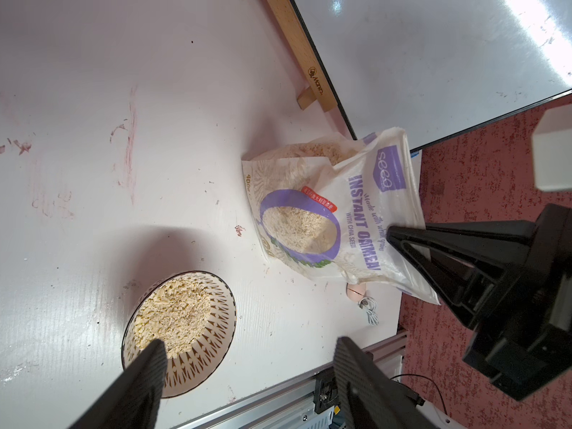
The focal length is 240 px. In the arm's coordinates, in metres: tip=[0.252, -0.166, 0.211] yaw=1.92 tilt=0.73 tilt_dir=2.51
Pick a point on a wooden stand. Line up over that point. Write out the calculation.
Wooden stand: at (303, 55)
Where the gripper would land: (137, 249)
Offset right in the picture ~ 0.194 m
Offset up in the picture ~ 0.220 m
Picture right, in the arm's axes = (cos(yaw), sin(yaw)) = (cos(1.92), sin(1.92)) = (-0.342, 0.940)
Picture up, in the arm's axes = (-sin(yaw), cos(yaw)) = (-0.940, -0.342)
Move = offset right * picture right + offset up * picture up = 0.194 * (-0.342, 0.940) + 0.220 * (-0.940, -0.342) = (-0.273, 0.107) m
Target = tip + move = (0.252, -0.166) + (-0.273, 0.107) = (-0.021, -0.059) m
Length of the move = sqrt((-0.273)**2 + 0.107**2) = 0.293 m
Lined up already (within 0.02 m)? 0.293 >= 0.02, so no
